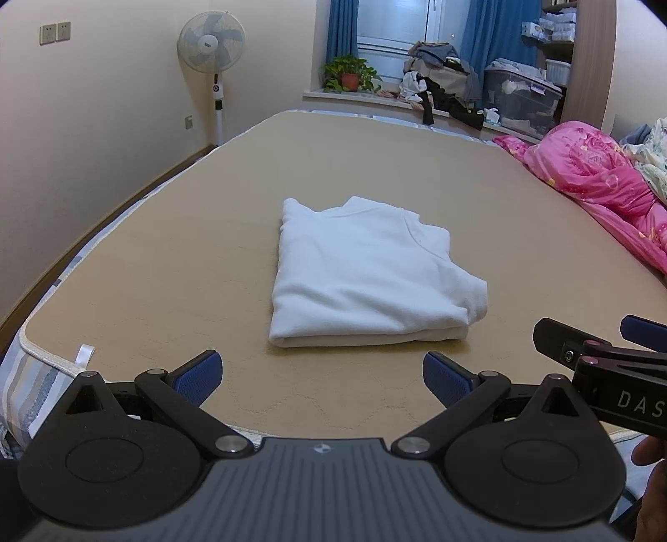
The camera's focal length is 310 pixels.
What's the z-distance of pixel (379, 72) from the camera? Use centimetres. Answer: 218.3 centimetres or so.
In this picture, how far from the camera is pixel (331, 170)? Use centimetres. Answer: Somewhere near 76.0 centimetres.
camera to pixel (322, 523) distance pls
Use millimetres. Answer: That's 41 millimetres.
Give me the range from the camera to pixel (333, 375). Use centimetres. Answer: 29.9 centimetres or so.
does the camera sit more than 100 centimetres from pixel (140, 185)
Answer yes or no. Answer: Yes.
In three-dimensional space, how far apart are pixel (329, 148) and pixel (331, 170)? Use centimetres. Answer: They're about 21.2 centimetres apart.
